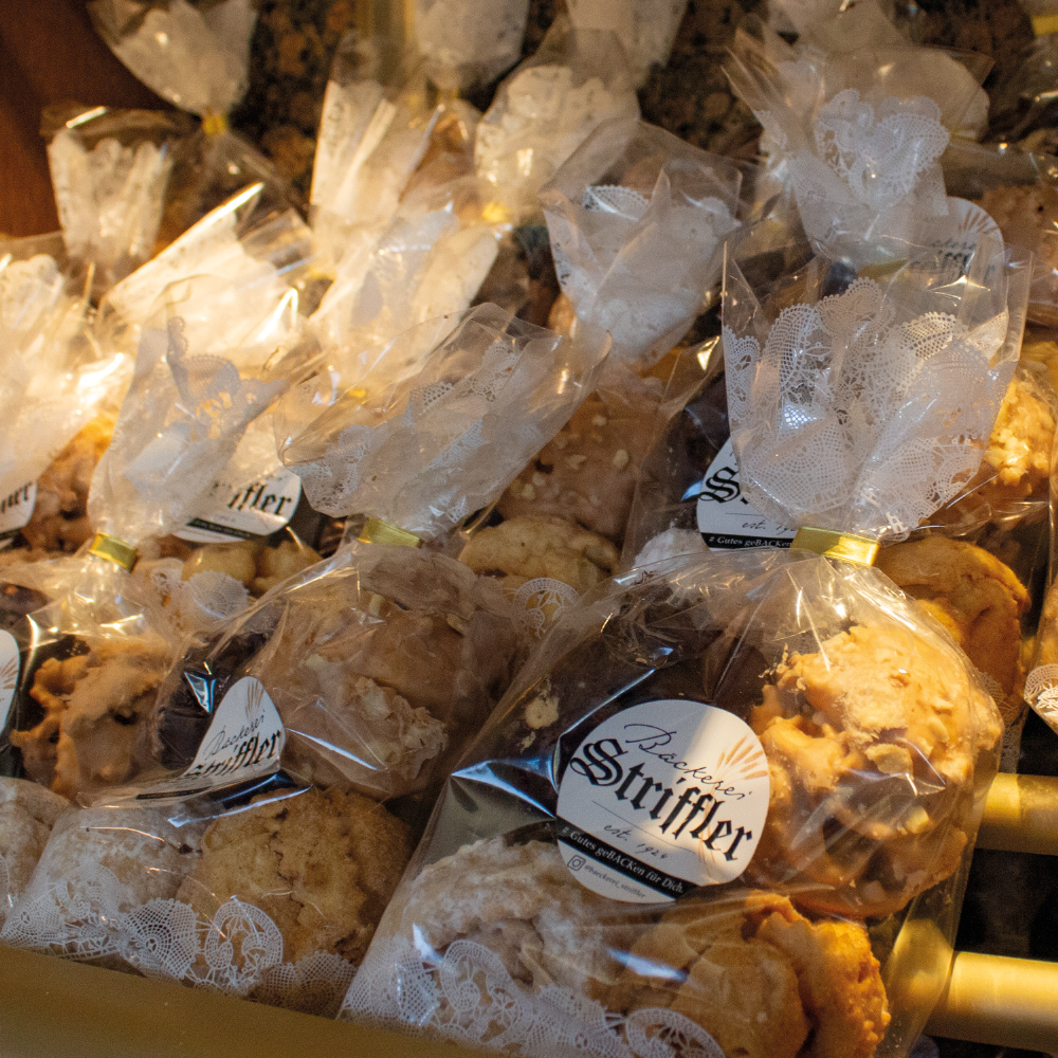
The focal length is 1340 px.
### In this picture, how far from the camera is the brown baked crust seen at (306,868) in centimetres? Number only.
46.1

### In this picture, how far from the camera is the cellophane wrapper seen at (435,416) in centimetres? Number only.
51.9

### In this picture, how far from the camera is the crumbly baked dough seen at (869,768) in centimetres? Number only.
42.2

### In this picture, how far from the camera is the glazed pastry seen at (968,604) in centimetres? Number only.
48.9

